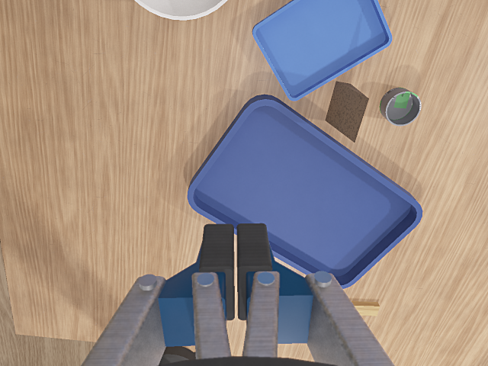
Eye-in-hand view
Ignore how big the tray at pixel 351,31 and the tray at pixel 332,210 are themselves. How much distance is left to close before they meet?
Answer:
around 0.3 inches
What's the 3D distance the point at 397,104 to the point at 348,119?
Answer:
around 2.9 inches
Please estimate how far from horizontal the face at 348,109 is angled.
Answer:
around 76 deg
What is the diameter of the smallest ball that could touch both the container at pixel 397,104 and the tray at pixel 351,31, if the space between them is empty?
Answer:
around 1.8 inches
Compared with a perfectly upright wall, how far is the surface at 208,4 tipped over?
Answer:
around 27 deg
